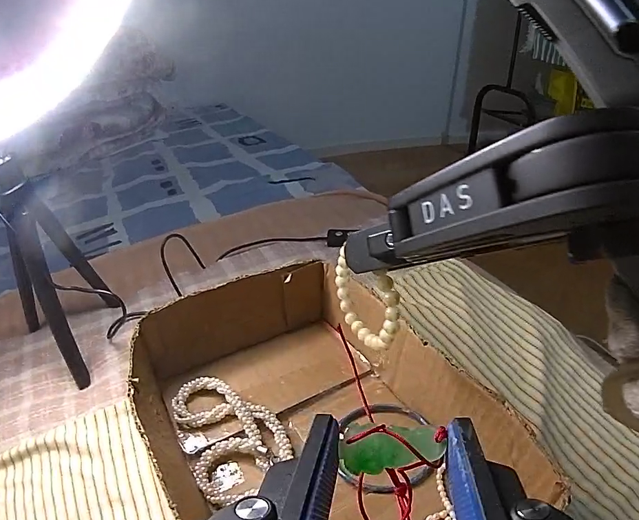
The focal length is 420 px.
- Find the distance between pixel (546,218) and the camera.
- 7.5 cm
- What distance is pixel (91,175) from the camera at?
- 86.3 cm
- What depth would a depth sensor at the camera report for pixel (475,422)?
- 23.0 cm
- What distance is pixel (196,460) from the camera at?
- 25.0 cm
- I'm wondering how far pixel (435,421) is from pixel (404,163).
- 169.1 cm
- What is the range offset of pixel (435,421) behind pixel (462,210)?
- 16.6 cm
